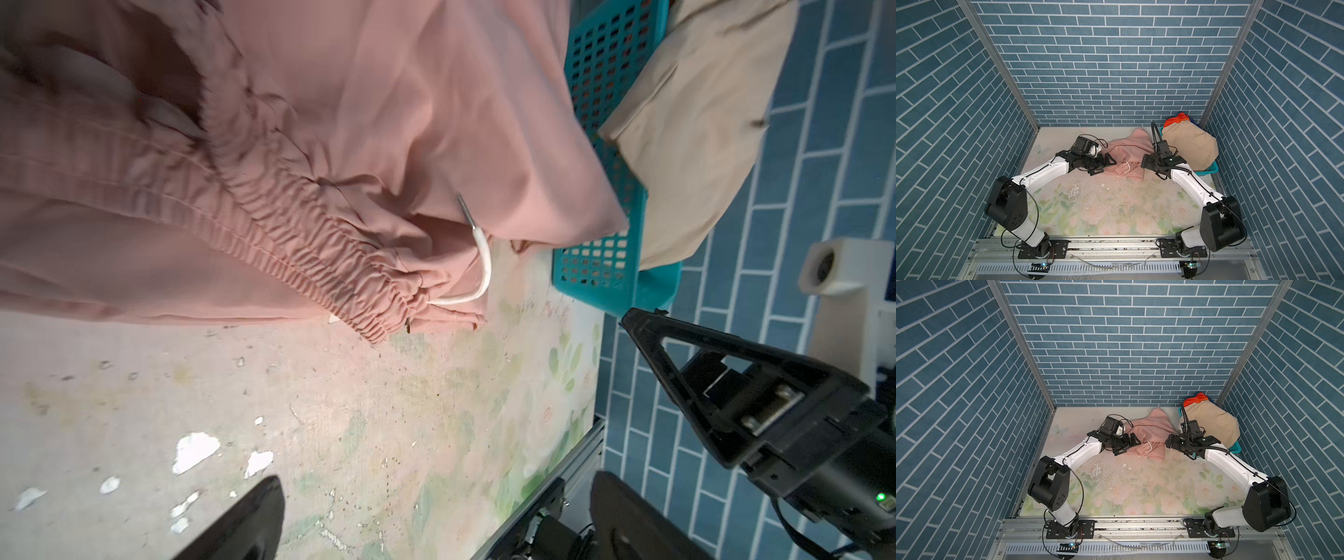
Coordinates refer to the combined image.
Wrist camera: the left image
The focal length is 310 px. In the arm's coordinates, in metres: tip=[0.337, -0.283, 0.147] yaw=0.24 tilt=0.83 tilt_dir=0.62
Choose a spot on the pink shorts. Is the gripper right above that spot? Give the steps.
Pink shorts: at (387, 122)
Spot straight below the gripper: (268, 360)
Error right in the picture ≈ 0.060 m
Error up in the picture ≈ 0.128 m
Picture right, in the arm's axes = (cos(yaw), sin(yaw)) = (cos(0.24), sin(0.24)) = (0.971, 0.238)
Picture up, in the arm's axes = (-sin(yaw), cos(yaw)) = (-0.238, 0.971)
Move = error right * picture right + error up * picture up = 0.060 * (0.971, 0.238) + 0.128 * (-0.238, 0.971) = (0.028, 0.139) m
New position = tip + move = (0.337, -0.283) + (0.028, 0.139) = (0.365, -0.144) m
Length of the move = sqrt(0.028^2 + 0.139^2) = 0.142 m
Lined up (within 0.02 m)? 0.142 >= 0.02, so no
